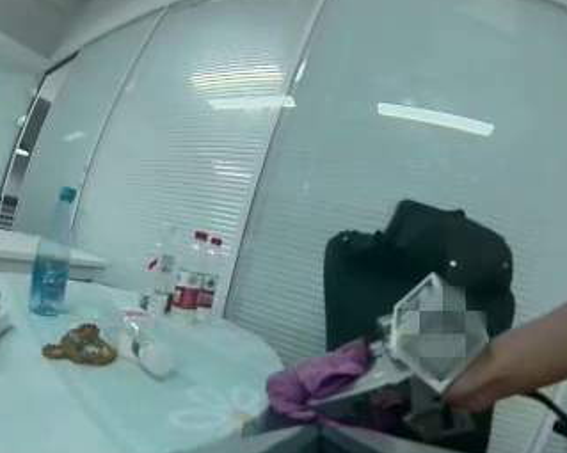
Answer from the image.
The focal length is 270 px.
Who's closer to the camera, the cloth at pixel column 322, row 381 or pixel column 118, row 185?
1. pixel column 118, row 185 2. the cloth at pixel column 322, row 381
2.
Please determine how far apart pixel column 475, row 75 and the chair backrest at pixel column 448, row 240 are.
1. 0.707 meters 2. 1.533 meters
1.
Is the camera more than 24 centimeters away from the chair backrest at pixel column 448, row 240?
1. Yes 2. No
1.
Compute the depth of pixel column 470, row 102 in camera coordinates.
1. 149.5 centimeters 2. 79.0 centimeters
2.
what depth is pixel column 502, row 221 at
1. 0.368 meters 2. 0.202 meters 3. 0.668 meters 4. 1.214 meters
3.
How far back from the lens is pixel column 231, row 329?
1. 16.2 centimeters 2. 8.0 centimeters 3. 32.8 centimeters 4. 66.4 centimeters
4.
